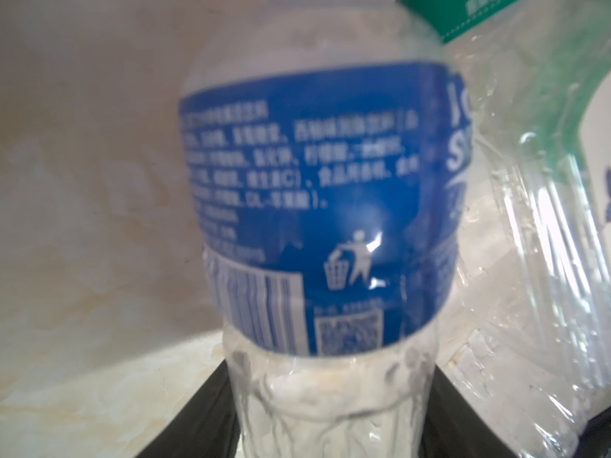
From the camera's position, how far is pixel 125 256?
96 millimetres

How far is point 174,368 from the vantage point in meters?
0.11

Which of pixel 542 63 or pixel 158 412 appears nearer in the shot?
pixel 542 63

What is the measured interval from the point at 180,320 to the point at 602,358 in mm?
147

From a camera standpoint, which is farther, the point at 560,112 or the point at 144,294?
the point at 144,294

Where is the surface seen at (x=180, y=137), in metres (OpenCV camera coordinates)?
(-0.042, -0.029, 0.088)

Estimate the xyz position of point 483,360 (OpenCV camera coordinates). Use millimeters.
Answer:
(120, 83, 167)

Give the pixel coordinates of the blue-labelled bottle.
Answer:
(310,178)

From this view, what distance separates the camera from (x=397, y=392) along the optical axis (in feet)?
0.21

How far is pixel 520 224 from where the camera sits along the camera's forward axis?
0.229 feet

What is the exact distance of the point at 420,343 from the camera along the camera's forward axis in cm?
14.3

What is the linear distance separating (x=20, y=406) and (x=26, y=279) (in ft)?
0.15

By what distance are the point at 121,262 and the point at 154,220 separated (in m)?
0.02

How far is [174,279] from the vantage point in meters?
0.10

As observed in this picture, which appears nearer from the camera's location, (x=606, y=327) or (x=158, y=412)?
(x=606, y=327)

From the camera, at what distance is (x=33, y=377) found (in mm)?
101

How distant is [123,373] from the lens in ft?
0.36

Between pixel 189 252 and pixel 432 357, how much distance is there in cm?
14.5
